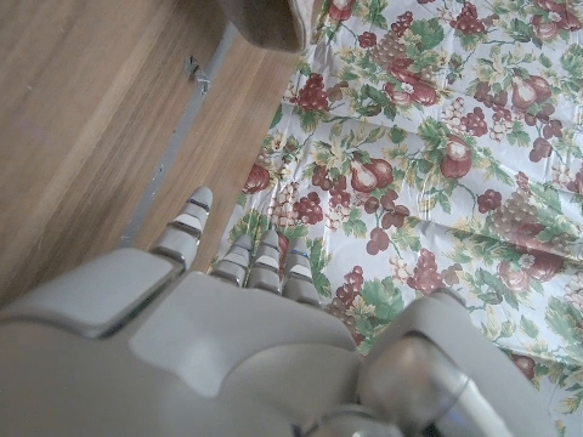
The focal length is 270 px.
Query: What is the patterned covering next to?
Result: The patterned covering is next to a brown wood-grain surface.
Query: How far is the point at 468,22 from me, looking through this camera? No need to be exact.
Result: 62 centimetres
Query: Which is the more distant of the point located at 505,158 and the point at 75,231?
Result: the point located at 505,158
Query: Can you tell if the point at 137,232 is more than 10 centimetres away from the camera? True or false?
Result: true
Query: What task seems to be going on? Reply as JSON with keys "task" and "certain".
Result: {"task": "robot hand reaching over a fruit-print covering; exact goal unclear", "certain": false}
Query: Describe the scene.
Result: A grey robotic hand reaches over a shiny, wrinkled covering printed with red fruit and green leaves. Beside the covering is a brown wood-grain surface with a strip of grey tape along it. Part of a brownish object shows at the top edge.
